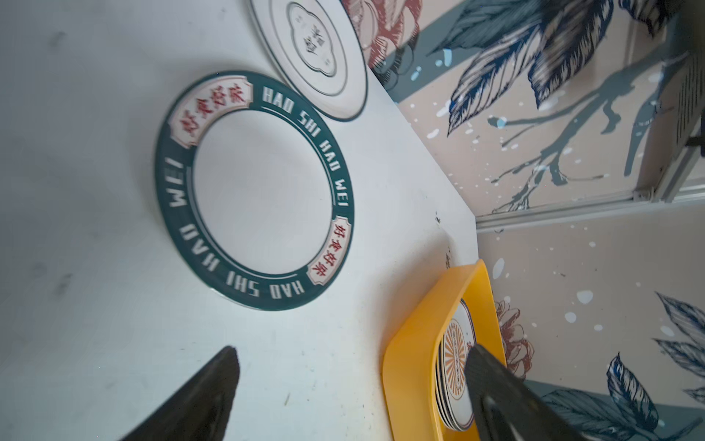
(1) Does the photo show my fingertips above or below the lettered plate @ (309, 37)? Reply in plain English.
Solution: In the photo, the fingertips are below the lettered plate @ (309, 37).
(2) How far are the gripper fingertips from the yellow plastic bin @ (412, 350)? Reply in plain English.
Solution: Right now, the yellow plastic bin @ (412, 350) is 210 mm from the gripper tips.
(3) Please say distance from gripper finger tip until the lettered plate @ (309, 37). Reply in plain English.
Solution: Straight-line range from the fingertips to the lettered plate @ (309, 37): 308 mm.
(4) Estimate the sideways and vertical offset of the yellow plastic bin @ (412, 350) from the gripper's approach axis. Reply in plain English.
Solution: To center the yellow plastic bin @ (412, 350) on the tool axis, the gripper moves 68 mm right and 159 mm down.
